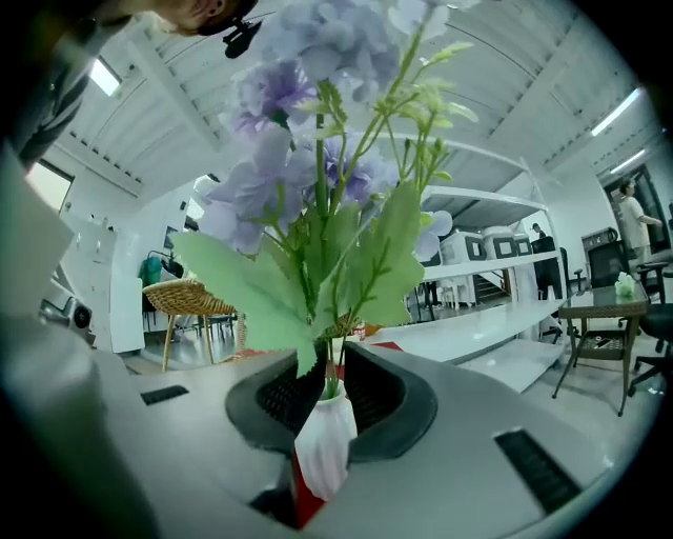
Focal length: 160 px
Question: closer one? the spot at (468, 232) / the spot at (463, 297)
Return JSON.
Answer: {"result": "spot at (468, 232)"}

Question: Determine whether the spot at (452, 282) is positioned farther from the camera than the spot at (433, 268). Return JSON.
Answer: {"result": true}

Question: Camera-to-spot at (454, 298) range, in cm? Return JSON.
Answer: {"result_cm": 298.0}

